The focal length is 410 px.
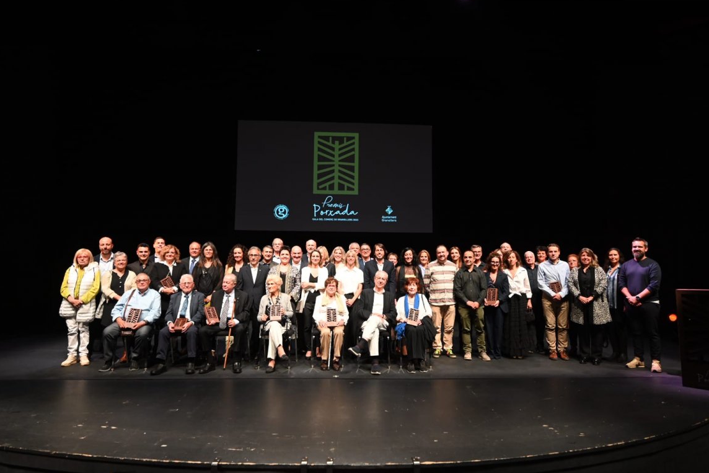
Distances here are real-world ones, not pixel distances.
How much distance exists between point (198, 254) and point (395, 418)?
3.38m

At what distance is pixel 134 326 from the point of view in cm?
432

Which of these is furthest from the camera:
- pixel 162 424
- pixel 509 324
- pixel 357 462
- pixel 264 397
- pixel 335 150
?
pixel 335 150

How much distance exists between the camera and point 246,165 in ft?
22.1

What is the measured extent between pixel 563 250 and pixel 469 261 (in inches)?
126

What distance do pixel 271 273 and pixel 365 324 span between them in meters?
1.27

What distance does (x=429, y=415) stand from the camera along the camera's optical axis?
3.03 m

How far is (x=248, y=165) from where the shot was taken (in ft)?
22.1

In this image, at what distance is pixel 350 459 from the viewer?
229cm

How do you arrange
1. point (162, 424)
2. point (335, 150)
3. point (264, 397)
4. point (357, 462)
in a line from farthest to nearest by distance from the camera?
point (335, 150), point (264, 397), point (162, 424), point (357, 462)

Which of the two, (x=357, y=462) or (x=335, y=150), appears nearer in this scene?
(x=357, y=462)

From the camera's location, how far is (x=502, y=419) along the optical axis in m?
2.95

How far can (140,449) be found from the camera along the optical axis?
2.38 m

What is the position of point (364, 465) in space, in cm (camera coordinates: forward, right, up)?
(220, 5, -123)

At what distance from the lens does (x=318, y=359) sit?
16.1ft

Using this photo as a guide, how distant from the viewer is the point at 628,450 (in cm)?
254

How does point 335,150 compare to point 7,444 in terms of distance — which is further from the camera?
point 335,150

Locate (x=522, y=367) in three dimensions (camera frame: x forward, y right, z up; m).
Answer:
(4.59, 1.87, -1.46)

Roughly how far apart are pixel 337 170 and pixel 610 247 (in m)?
4.90

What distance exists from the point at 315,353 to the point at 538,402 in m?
2.53

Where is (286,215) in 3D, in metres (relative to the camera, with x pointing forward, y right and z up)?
(6.69, -1.12, 0.34)

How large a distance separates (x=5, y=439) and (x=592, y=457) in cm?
354
